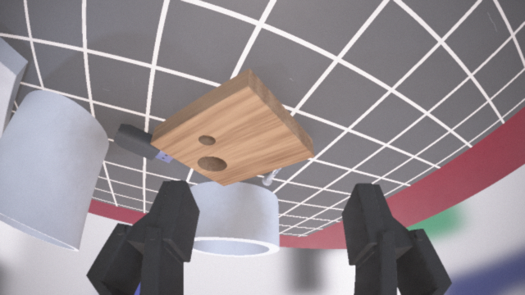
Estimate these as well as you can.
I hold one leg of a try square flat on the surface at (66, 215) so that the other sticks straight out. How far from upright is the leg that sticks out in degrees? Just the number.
90
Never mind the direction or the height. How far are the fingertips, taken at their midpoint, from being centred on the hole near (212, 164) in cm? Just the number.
4.6
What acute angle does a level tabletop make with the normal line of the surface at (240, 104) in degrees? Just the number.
90
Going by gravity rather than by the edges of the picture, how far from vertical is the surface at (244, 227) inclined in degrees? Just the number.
0
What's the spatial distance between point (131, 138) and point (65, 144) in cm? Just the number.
4.2
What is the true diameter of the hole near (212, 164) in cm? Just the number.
1.9
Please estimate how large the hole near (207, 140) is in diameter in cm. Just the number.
1.0
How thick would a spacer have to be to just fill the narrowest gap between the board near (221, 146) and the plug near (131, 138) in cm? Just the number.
0.5
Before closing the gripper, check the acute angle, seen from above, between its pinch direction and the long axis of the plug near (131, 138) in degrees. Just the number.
44
